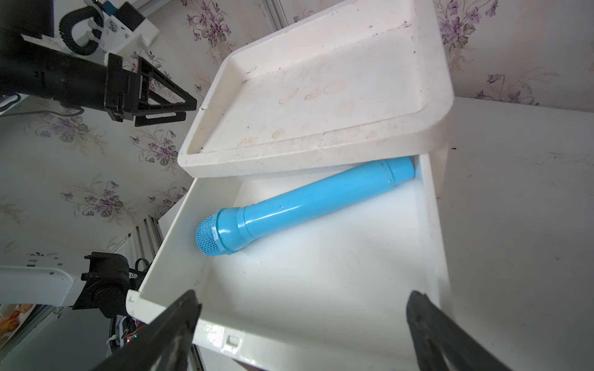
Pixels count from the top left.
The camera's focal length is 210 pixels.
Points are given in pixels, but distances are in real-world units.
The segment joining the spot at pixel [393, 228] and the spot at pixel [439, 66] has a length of 12.0 cm.
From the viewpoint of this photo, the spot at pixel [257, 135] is 22.2 cm away.
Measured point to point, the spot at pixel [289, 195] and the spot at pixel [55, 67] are 31.3 cm apart.
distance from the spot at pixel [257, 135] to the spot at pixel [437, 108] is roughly 15.9 cm
